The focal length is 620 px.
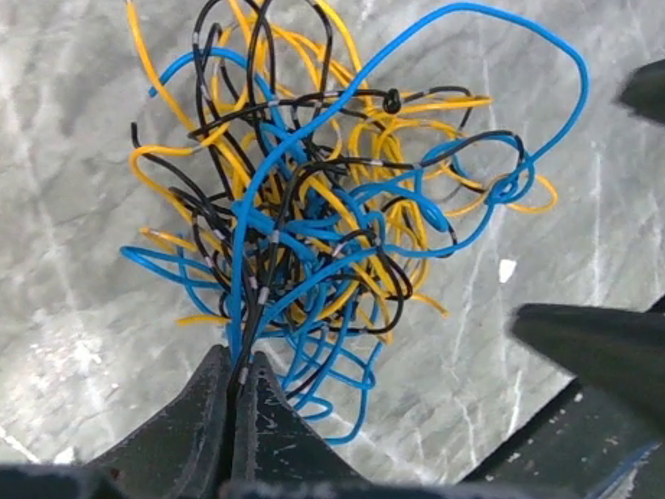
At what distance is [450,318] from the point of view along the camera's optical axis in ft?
0.80

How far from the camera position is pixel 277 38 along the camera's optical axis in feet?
0.61

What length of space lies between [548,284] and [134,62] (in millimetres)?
184

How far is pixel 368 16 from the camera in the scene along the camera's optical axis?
0.20m

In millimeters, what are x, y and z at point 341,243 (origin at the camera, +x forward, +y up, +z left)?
(170, 2, -2)

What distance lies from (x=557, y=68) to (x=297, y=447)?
198mm

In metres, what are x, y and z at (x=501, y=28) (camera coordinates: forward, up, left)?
(0.223, 0.075, -0.057)

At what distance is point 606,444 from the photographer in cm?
31.0

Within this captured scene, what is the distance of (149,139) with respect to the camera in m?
0.18

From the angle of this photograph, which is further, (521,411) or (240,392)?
(521,411)

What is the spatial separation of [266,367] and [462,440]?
6.47 inches

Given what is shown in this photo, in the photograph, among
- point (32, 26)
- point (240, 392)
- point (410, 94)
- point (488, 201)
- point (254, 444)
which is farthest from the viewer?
point (488, 201)

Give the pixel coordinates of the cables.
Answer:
(322,214)

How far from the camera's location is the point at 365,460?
24.4 centimetres

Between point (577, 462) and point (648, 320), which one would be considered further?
point (577, 462)

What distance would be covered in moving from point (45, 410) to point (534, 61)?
0.20 m

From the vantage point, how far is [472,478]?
27.4 cm

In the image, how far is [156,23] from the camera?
6.69 inches
